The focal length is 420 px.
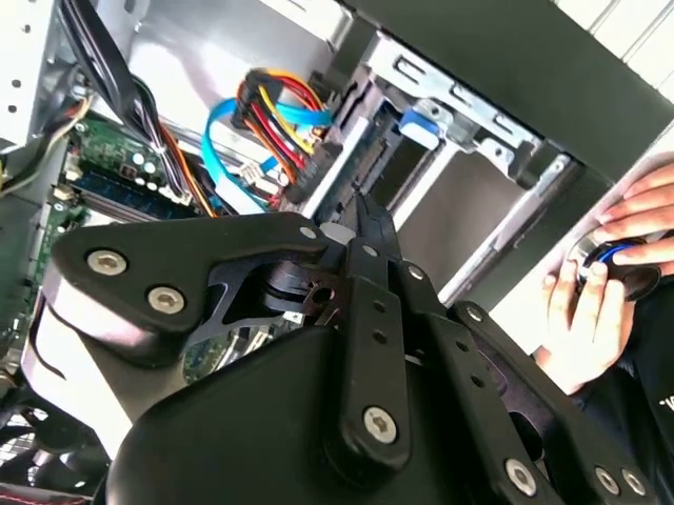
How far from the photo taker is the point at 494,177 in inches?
9.32

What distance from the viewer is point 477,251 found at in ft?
0.655

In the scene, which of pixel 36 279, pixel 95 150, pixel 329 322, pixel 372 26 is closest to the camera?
pixel 329 322

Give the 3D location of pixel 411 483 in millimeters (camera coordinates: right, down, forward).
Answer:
(12, 37, 66)

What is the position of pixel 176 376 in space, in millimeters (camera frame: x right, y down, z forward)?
(-27, 22, 71)

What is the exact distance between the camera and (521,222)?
190mm

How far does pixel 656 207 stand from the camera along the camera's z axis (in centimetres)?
35.9

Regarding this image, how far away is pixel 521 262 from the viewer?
0.642 ft

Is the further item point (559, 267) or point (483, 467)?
point (559, 267)

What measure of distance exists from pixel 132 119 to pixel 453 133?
179 millimetres

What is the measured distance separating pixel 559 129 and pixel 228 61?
0.231 m

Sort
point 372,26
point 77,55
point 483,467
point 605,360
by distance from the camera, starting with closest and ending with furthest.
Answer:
point 483,467
point 372,26
point 77,55
point 605,360

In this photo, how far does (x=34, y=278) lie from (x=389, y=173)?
34.9 cm

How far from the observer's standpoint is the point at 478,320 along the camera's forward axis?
118 mm

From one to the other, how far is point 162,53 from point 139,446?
30.4cm

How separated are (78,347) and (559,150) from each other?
17.9 centimetres

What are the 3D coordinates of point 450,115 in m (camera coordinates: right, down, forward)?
(0.047, -0.055, 0.170)

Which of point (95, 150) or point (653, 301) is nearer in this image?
point (95, 150)

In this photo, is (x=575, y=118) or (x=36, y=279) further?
(x=36, y=279)

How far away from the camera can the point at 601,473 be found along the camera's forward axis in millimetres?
81

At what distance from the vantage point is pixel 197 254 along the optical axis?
8.5 centimetres

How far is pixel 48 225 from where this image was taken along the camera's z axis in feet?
1.108

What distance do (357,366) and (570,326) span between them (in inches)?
16.72
